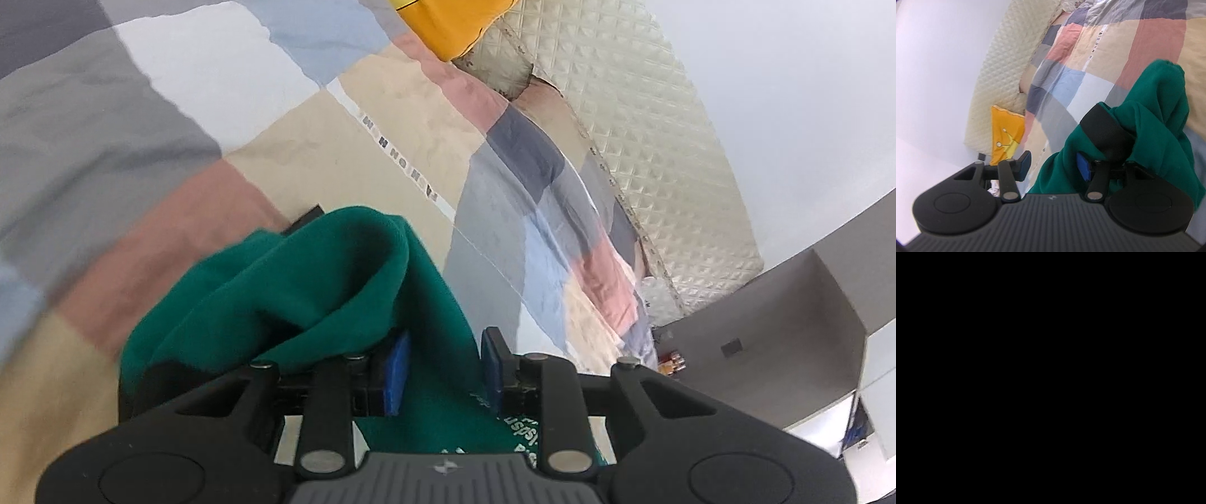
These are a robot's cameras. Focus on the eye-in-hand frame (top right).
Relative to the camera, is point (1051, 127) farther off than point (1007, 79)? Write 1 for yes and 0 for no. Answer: 0
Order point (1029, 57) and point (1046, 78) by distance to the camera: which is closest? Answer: point (1046, 78)
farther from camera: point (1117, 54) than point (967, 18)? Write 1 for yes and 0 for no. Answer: 0
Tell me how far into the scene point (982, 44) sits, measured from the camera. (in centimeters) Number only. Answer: 96.2
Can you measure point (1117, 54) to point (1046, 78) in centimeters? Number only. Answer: 46.1
